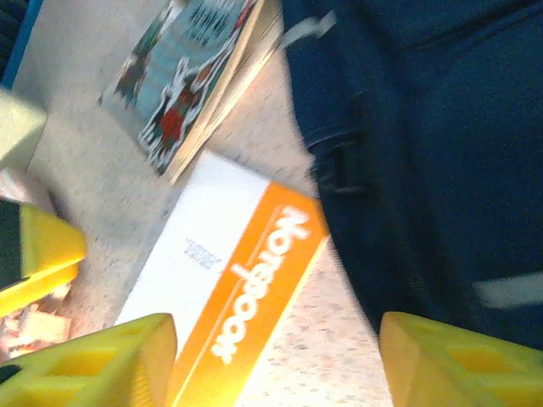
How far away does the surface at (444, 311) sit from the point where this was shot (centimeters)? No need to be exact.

14

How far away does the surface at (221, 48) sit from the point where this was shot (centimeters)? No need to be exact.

29

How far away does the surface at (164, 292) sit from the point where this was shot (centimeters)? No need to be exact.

28

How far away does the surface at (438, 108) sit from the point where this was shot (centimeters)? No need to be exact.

13

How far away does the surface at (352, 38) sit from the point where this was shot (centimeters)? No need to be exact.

18

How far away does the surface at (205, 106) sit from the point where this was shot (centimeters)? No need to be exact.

28

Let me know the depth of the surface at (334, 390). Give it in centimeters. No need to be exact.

20

